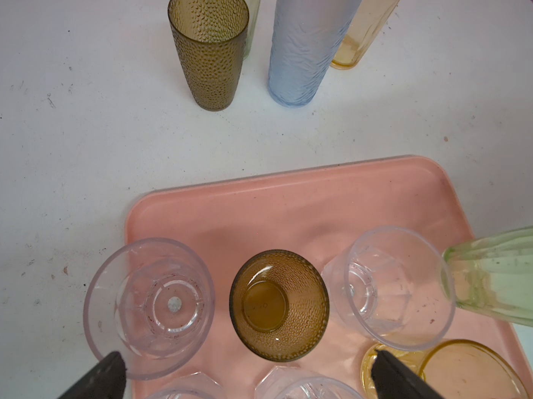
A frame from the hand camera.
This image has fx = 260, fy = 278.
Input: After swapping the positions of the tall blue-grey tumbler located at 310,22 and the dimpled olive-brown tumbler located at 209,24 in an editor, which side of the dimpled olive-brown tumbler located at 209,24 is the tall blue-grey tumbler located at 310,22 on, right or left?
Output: Left
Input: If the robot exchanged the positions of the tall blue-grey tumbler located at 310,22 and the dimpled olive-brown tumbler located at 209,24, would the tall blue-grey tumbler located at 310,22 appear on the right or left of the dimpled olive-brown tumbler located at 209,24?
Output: Left
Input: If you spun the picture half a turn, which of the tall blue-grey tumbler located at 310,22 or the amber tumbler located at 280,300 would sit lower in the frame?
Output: The tall blue-grey tumbler
